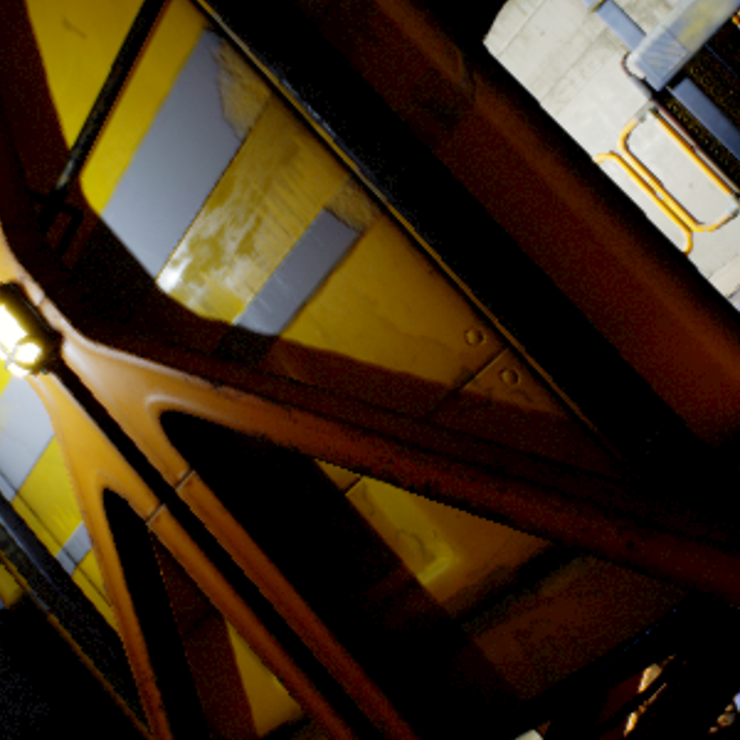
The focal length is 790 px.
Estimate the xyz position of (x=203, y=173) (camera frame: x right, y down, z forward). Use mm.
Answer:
(-343, -412, 1646)

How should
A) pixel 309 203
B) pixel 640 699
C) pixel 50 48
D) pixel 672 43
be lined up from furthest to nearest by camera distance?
pixel 672 43 → pixel 50 48 → pixel 309 203 → pixel 640 699

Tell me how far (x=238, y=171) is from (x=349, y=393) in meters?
0.51

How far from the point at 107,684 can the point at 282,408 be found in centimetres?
148

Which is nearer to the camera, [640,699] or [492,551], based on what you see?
[640,699]

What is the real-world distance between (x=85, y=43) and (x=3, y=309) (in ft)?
1.99

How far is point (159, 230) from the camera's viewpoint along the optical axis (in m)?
1.76

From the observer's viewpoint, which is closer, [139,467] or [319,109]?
[319,109]

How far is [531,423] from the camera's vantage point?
1459 mm

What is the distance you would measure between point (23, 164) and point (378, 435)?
1137 millimetres

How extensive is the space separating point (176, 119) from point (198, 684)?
1.55 meters

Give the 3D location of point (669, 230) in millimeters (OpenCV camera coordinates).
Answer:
(3868, -1813, 9894)

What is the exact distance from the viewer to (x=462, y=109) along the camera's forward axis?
132 cm

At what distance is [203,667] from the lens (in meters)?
2.25

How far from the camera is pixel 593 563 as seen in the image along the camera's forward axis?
1.50 m

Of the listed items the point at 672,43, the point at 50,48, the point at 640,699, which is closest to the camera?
the point at 640,699

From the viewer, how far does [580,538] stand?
4.29 ft

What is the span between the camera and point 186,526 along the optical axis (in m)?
1.83

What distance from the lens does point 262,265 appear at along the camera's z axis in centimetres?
165

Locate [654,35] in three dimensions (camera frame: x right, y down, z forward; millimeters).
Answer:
(1355, -1592, 3614)

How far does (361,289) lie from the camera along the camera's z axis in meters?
1.55

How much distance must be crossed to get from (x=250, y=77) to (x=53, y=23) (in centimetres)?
53

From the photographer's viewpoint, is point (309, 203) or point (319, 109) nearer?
point (319, 109)
